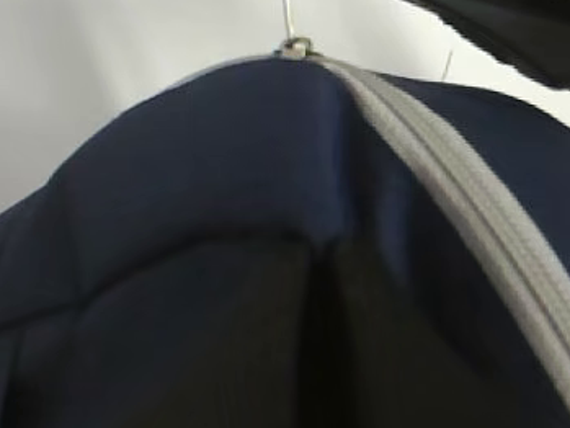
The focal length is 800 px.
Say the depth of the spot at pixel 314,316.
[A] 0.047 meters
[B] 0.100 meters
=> B
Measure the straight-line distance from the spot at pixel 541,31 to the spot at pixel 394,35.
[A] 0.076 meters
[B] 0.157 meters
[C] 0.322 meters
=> C
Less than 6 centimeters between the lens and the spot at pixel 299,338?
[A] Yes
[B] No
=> B
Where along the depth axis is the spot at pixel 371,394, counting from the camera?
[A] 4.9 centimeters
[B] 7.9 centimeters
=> B
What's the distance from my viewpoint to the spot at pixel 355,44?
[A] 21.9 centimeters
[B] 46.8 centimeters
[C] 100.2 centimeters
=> B
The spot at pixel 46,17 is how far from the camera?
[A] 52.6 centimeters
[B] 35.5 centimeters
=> B
